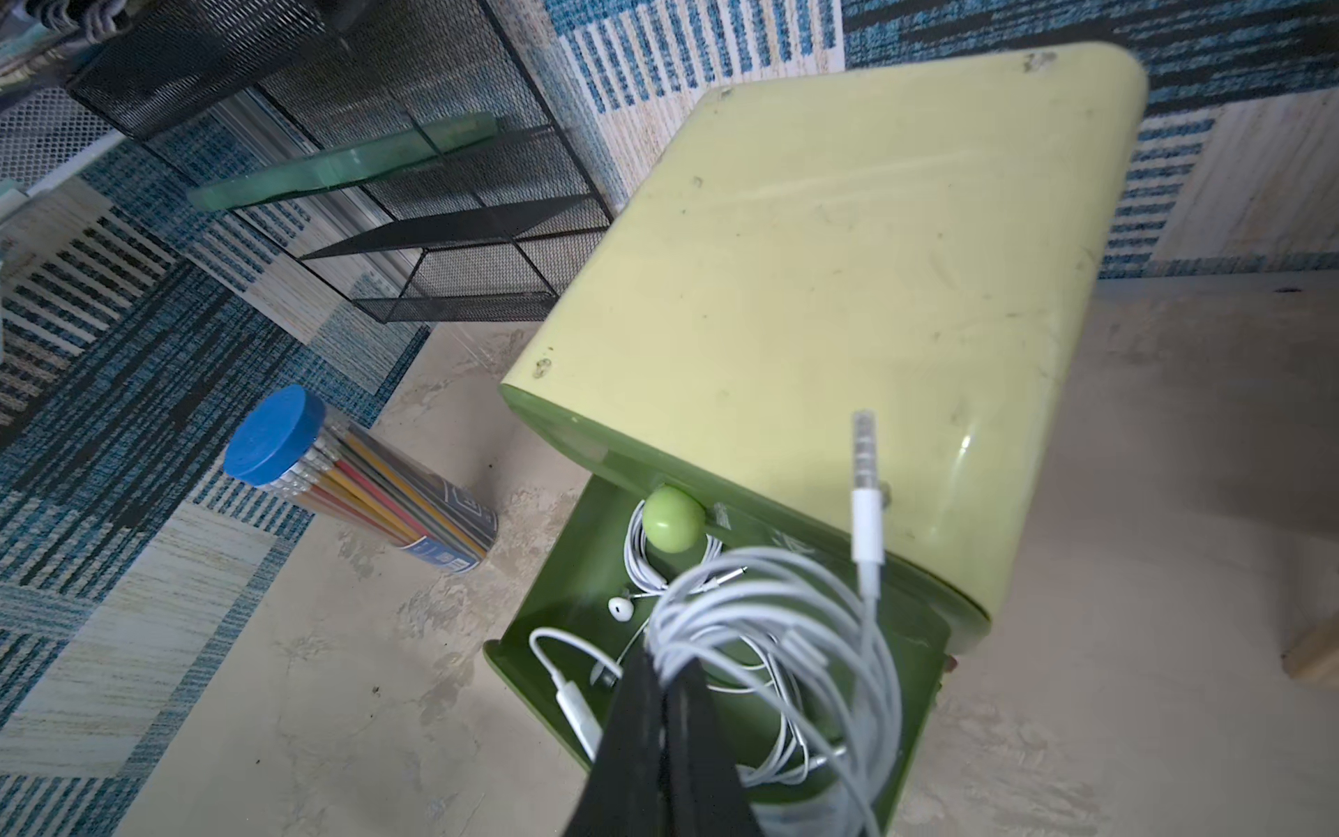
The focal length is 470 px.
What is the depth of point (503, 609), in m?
0.42
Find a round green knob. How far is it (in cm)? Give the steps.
Pixel: (671, 515)
Edges: (646, 500), (697, 542)
Size in pixels = sqrt((697 - 646)^2 + (542 - 500)^2) = 66 px
Actual size ≈ 2.5 cm
Distance = focal length * actual size / size in pixels = 470 * 2.5 / 66 = 17.8 cm
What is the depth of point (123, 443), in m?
0.50
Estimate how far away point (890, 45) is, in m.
0.32
